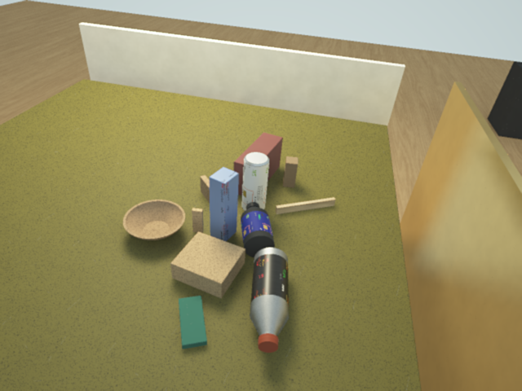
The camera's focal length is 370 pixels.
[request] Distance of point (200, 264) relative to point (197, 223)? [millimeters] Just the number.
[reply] 126
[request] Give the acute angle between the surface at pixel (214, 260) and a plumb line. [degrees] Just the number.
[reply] 90
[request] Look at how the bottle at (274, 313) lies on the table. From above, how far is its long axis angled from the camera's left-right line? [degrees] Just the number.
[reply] 87
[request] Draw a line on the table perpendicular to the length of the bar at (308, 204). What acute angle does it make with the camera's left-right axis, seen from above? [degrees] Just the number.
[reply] 70
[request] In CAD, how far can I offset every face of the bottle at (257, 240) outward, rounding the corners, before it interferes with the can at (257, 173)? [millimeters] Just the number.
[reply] 9
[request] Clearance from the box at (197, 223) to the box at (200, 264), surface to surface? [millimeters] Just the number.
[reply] 38
